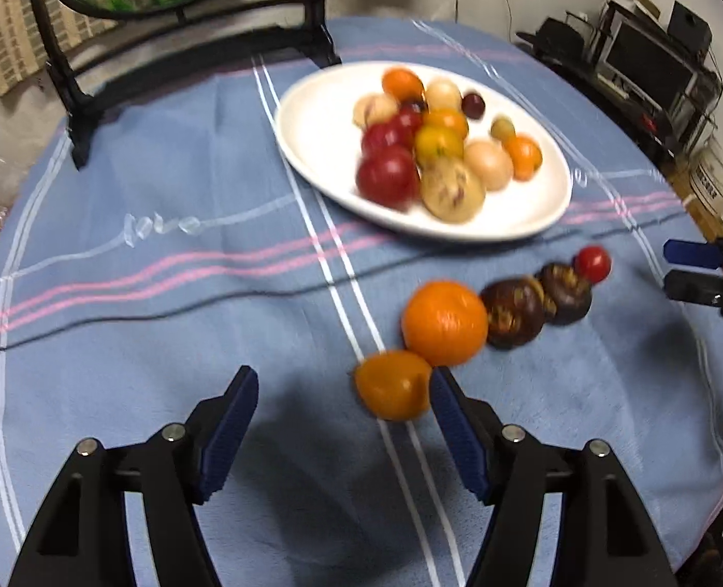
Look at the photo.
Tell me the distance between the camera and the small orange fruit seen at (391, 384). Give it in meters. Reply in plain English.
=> Looks like 0.136 metres.
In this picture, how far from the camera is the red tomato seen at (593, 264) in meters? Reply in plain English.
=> Roughly 0.186 metres.
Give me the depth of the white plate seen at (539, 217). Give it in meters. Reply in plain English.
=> Close to 0.194 metres.
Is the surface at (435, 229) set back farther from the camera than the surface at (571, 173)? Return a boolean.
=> False
